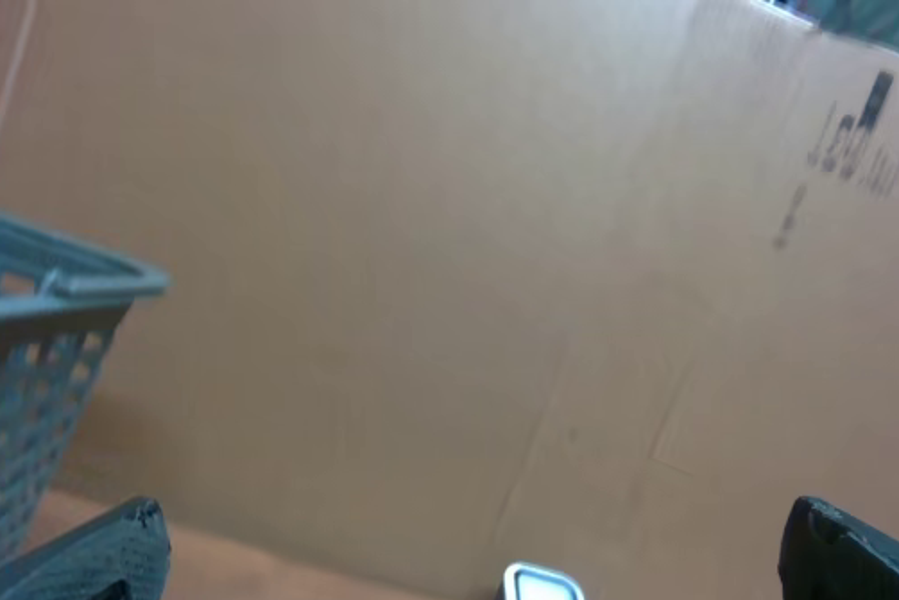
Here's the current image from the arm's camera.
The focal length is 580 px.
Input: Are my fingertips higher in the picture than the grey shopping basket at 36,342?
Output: no
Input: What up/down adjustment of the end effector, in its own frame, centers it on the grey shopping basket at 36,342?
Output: 6.2 centimeters down
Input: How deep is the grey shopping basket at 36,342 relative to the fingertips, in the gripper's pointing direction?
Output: approximately 18.2 centimeters
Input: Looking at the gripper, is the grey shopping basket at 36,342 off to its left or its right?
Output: left
